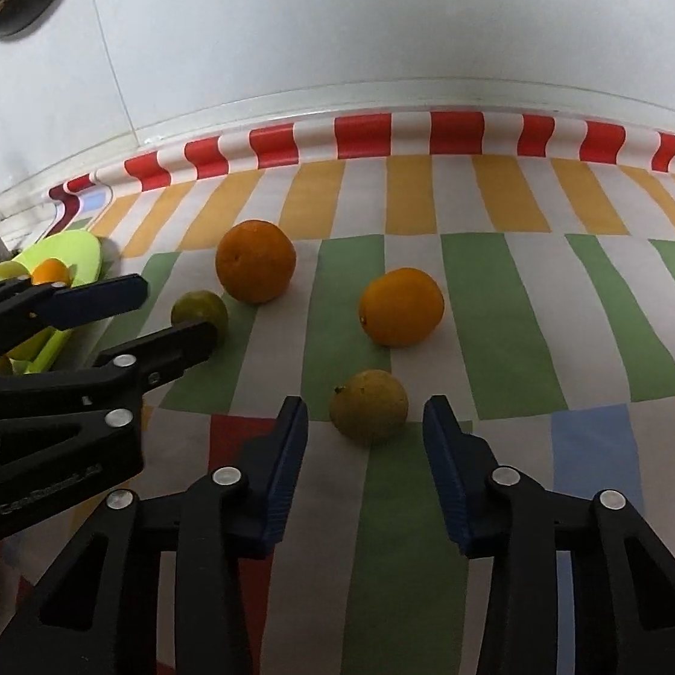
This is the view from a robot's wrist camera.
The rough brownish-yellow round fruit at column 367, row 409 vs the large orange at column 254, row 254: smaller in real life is the rough brownish-yellow round fruit.
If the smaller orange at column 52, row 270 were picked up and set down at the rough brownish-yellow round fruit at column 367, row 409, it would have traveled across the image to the right.
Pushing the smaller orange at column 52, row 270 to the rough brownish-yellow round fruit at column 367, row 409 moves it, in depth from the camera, closer
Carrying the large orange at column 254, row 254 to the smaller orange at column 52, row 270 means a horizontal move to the left in the frame.
